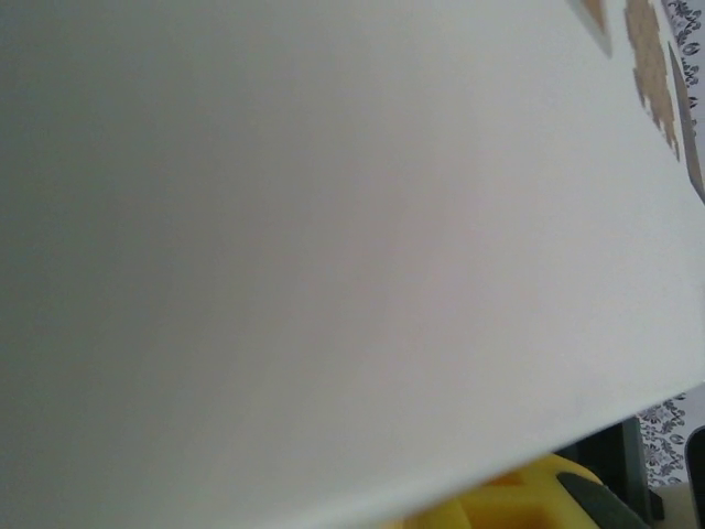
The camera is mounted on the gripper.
Work out how far the point at (112, 338) is from the camera's viewpoint. I need it in mm.
32 mm from the camera.
Can you tell how far the point at (105, 357) is from the camera in mm?
Depth: 31 mm.
Let me know how far beyond the point at (142, 375) the point at (654, 441) sits along the viewing direction. I need it in mm.
The gap is 535 mm.
